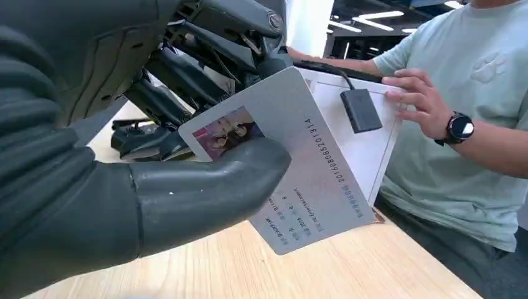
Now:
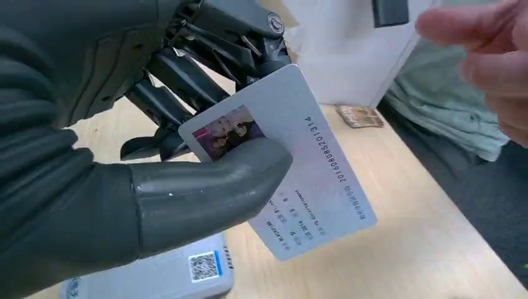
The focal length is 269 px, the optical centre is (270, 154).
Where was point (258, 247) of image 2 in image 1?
out of view
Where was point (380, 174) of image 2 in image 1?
[396, 270]
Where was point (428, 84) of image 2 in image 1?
[421, 179]
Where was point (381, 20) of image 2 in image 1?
[363, 127]
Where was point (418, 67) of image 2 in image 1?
[407, 165]
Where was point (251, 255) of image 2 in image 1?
out of view
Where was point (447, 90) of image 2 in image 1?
[441, 182]
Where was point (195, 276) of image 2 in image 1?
out of view
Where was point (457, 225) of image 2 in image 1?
out of view
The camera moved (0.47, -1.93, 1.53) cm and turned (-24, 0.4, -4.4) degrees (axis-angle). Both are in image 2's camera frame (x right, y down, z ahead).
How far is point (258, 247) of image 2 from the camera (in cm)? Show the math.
Match in image 1: out of view, so can't triangulate
Estimated depth ≈ 26.9 cm
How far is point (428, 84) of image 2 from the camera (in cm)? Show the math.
Match in image 1: (421, 179)
Lens distortion: small
With the camera's turn undone = (421, 179) rotated by (24, -0.4, 4.4) degrees = (427, 76)
Shift in y = 76 − 84 = -8 px, too small to triangulate
Estimated depth ≈ 59.2 cm
